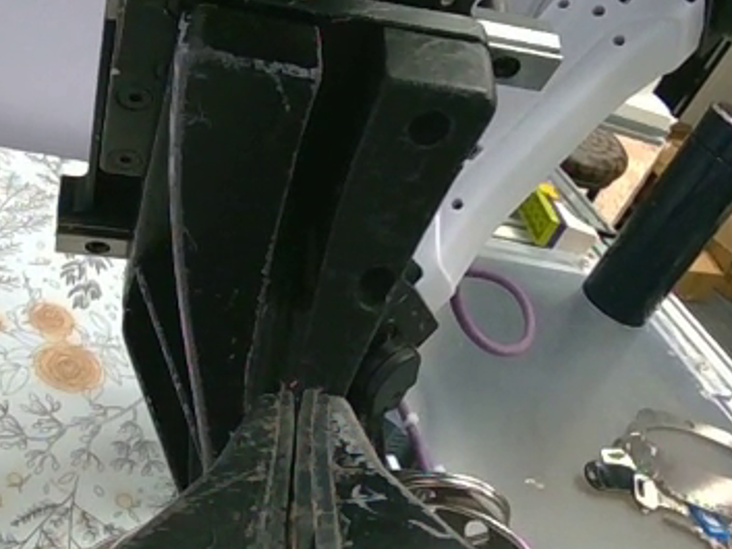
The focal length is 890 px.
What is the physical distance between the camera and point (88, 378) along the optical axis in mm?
499

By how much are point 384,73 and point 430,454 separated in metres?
0.46

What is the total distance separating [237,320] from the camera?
16.1 cm

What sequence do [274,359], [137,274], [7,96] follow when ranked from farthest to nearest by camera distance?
[7,96] > [137,274] > [274,359]

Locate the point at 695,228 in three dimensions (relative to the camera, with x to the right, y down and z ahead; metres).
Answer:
(0.290, -0.040, 0.806)

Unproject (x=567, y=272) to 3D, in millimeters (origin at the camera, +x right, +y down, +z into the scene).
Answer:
(197, -1, 893)

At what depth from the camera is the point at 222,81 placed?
0.440 feet

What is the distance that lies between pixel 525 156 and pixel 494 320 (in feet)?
1.12

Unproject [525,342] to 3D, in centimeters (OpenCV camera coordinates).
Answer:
(12.8, 5.6, 73.2)

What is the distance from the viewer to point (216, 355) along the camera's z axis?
0.530ft

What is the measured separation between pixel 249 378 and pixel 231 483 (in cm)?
6.6

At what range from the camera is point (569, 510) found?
58.9 cm

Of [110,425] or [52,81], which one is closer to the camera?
[110,425]

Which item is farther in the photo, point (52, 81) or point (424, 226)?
point (52, 81)

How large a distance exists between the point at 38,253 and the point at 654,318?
1.969ft

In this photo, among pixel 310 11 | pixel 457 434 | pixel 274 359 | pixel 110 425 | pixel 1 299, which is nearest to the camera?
pixel 310 11

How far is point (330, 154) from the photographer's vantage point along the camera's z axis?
154 millimetres

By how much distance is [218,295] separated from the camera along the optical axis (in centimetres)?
15.8

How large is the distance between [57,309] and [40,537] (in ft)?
0.56

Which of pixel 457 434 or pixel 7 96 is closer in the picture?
pixel 457 434

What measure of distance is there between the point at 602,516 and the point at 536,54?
19.56 inches

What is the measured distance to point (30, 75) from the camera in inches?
25.68

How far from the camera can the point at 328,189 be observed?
0.16 meters
